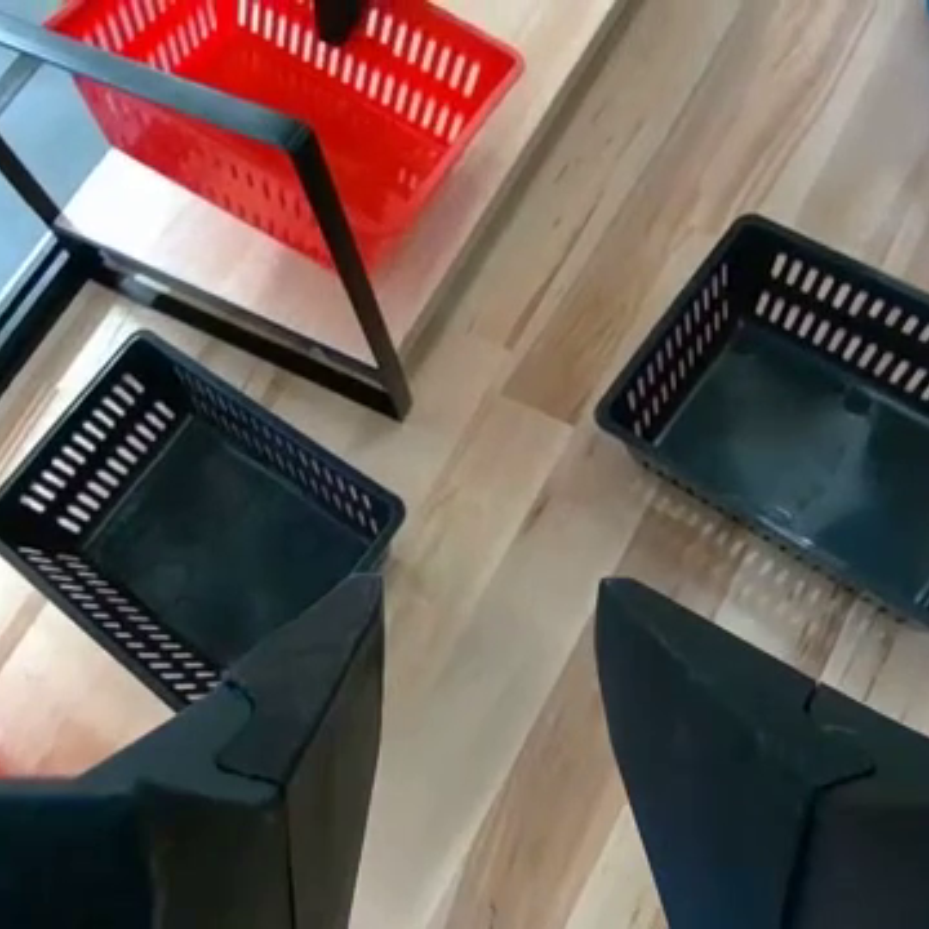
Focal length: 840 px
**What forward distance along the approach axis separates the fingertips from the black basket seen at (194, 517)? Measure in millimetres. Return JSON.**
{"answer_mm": 270}

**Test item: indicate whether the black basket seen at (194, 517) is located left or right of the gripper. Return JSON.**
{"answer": "left"}

